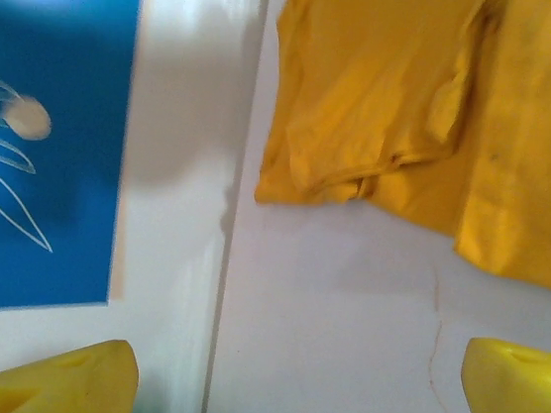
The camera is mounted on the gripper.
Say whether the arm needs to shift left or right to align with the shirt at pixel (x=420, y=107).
Right, no doubt.
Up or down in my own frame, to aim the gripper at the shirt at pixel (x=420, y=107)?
Shift up.
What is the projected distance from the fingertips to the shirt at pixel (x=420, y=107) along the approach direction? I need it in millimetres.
173 millimetres or so.
